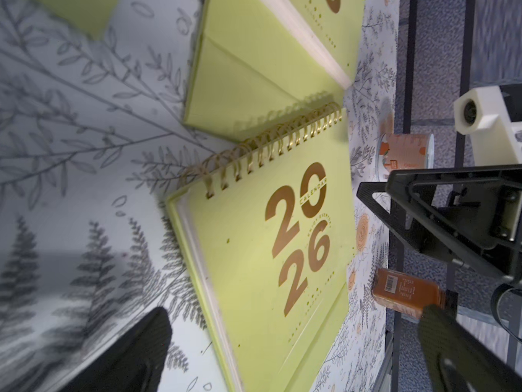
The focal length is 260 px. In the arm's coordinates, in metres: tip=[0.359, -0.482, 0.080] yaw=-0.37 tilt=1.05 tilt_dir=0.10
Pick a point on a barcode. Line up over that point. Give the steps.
Barcode: at (391, 284)
Where the gripper would land: (217, 286)
Error right in the picture ≈ 0.300 m
Error up in the picture ≈ -0.121 m
Picture right, in the arm's axes = (cos(yaw), sin(yaw)) = (cos(-0.37), sin(-0.37)) = (0.932, -0.362)
Picture up, in the arm's axes = (-sin(yaw), cos(yaw)) = (0.362, 0.932)
Move = error right * picture right + error up * picture up = 0.300 * (0.932, -0.362) + (-0.121) * (0.362, 0.932) = (0.236, -0.221) m
New position = tip + move = (0.359, -0.482) + (0.236, -0.221) = (0.595, -0.703) m
Distance to move = sqrt(0.236^2 + (-0.221)^2) = 0.323 m
Lined up before the move (within 0.02 m)? 0.323 >= 0.02, so no
